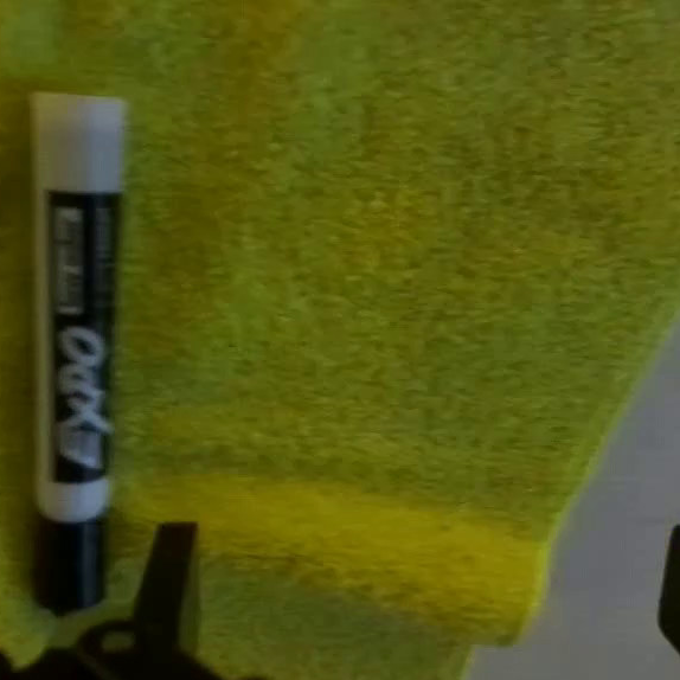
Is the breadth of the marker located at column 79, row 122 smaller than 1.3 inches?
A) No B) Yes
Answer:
B
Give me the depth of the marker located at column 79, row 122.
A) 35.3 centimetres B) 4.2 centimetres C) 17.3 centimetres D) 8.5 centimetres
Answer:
C
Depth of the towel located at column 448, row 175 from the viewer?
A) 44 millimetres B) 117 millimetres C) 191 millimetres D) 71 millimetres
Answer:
C
